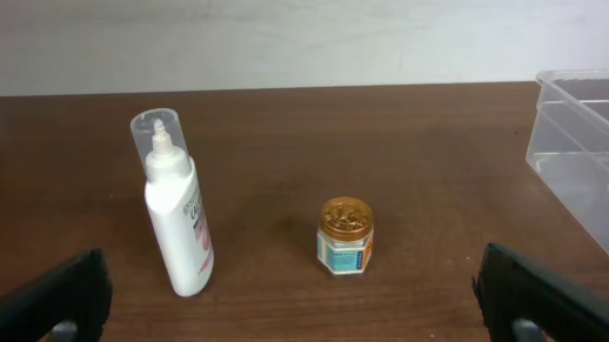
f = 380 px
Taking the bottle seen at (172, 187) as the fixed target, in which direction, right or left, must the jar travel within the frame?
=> Left.
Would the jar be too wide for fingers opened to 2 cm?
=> Yes.
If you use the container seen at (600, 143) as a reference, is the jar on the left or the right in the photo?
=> Left.
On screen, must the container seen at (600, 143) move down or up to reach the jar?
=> Down.
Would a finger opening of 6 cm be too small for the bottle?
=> No.
